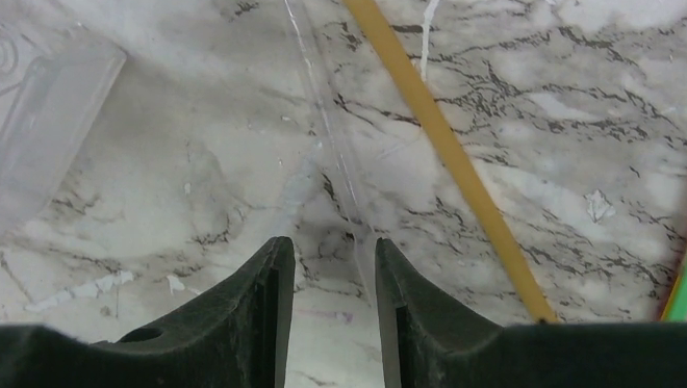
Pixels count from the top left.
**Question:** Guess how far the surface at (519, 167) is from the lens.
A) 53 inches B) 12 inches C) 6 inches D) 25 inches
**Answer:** C

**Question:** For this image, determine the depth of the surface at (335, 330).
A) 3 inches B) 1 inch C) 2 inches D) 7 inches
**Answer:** D

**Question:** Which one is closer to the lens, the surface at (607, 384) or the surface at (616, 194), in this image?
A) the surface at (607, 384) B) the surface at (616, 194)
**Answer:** A

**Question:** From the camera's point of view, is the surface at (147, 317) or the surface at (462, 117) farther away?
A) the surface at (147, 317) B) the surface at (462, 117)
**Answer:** A

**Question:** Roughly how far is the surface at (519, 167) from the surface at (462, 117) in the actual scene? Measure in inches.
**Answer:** 1 inch

